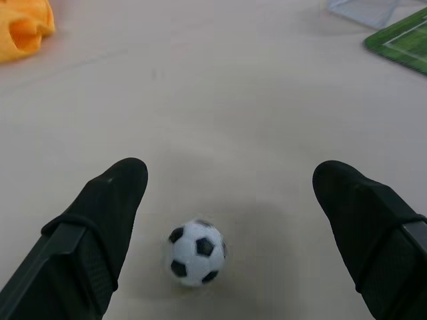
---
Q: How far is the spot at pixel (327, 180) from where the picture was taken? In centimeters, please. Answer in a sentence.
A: In this image, the depth of the spot at pixel (327, 180) is roughly 9.5 centimetres.
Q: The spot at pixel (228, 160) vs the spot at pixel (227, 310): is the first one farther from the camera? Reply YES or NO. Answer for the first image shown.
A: YES
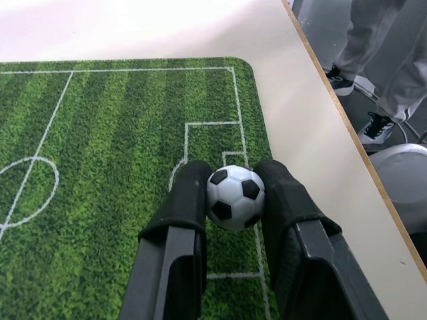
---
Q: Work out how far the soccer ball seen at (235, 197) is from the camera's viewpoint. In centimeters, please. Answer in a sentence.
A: The depth of the soccer ball seen at (235, 197) is 8.0 centimetres.
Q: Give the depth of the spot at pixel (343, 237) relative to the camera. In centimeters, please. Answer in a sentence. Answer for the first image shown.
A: The distance between the lens and the spot at pixel (343, 237) is 8.2 centimetres.
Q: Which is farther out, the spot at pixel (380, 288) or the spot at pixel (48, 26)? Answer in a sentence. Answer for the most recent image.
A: Comparing the spot at pixel (380, 288) with the spot at pixel (48, 26), the object at greater depth is the spot at pixel (48, 26).
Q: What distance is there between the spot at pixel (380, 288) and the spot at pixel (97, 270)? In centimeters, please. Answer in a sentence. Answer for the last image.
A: Going straight from the spot at pixel (380, 288) to the spot at pixel (97, 270) covers 11.2 centimetres.
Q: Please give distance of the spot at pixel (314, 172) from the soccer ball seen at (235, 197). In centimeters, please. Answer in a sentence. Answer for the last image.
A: The vector from the spot at pixel (314, 172) to the soccer ball seen at (235, 197) has a length of 6.6 centimetres.
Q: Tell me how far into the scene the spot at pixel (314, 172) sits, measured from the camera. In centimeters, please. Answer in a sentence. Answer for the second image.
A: The image puts the spot at pixel (314, 172) at a depth of 13.0 centimetres.
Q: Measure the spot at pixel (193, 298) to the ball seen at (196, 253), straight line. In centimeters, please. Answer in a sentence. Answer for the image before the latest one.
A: The distance separating the spot at pixel (193, 298) and the ball seen at (196, 253) is roughly 1.9 centimetres.
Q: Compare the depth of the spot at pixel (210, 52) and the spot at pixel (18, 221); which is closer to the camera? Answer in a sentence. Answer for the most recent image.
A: Comparing the spot at pixel (210, 52) and the spot at pixel (18, 221), the smaller distance from the camera belongs to the spot at pixel (18, 221).
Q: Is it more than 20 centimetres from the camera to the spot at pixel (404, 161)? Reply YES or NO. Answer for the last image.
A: YES
